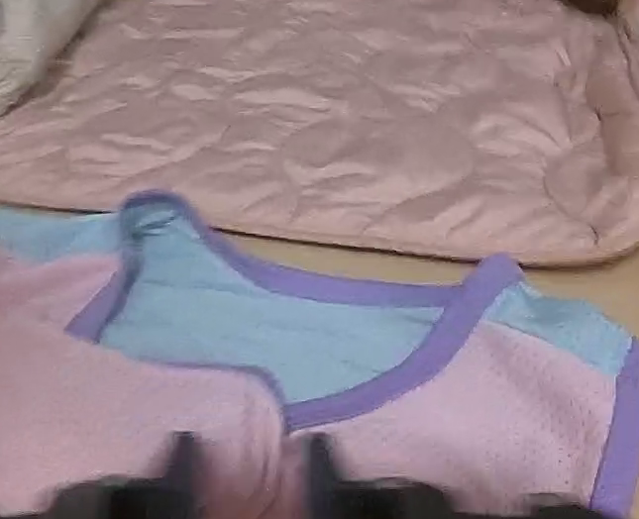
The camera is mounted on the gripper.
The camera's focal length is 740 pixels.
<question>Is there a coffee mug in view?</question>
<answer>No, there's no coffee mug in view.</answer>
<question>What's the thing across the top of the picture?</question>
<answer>It's a shiny pink quilted fabric item with a rounded corner.</answer>
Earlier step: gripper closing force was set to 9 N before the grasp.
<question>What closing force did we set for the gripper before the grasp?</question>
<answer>The gripper closing force was set to 9 N.</answer>
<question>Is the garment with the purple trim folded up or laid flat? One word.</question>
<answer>Flat</answer>
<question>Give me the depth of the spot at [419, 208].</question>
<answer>It's about 0.291 meters away.</answer>
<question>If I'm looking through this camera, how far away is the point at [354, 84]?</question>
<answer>Somewhere near 0.411 meters.</answer>
